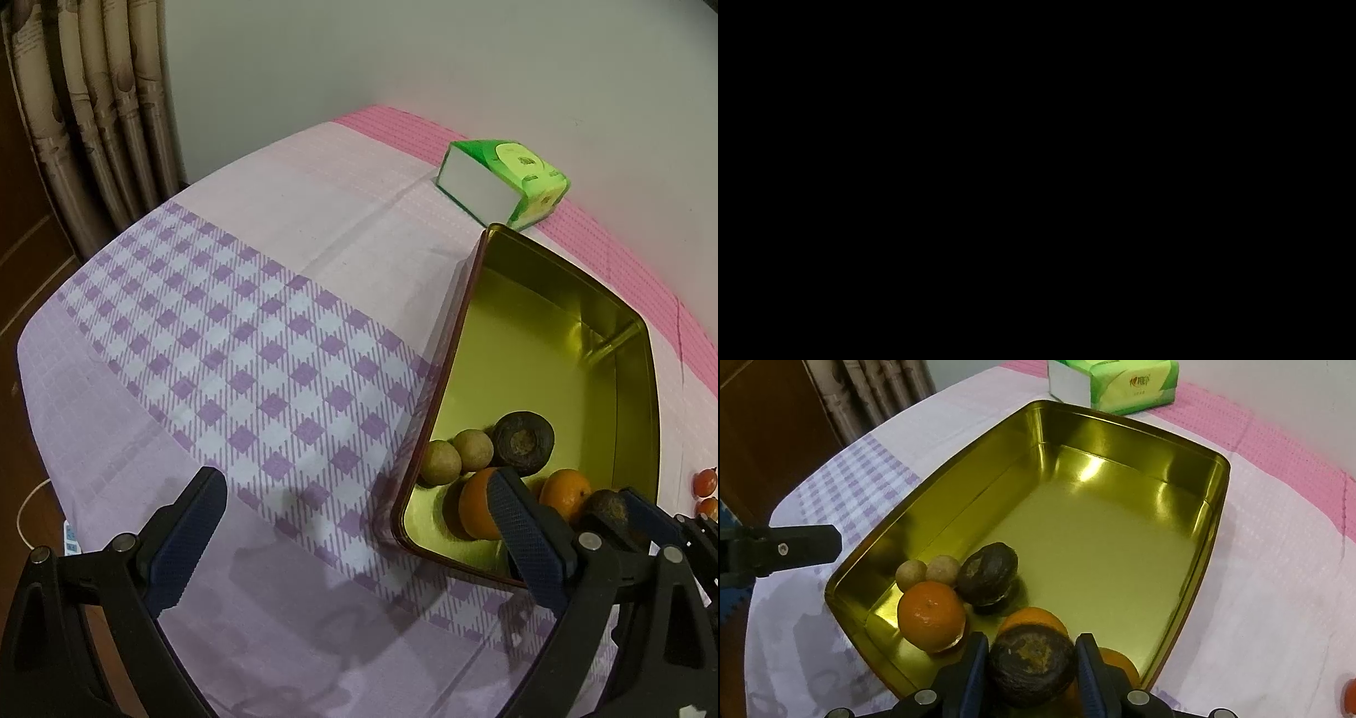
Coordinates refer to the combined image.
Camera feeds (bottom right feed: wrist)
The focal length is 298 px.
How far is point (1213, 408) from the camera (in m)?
0.299
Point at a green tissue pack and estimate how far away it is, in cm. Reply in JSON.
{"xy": [1119, 377], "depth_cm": 25.4}
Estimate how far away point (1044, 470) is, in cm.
25.0
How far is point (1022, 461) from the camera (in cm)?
25.9
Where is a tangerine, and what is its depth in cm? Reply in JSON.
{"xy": [931, 616], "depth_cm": 15.2}
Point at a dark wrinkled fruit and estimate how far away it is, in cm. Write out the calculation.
Pixel: (988, 574)
Endpoints: (966, 601), (1016, 553)
Size in the image = sqrt((1016 - 966)**2 + (601 - 553)**2) = 69 px
True size ~ 4.1 cm
Depth = focal length * true size / size in the image = 298 * 4.1 / 69 = 17.7 cm
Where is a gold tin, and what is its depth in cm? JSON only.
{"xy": [931, 488], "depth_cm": 19.6}
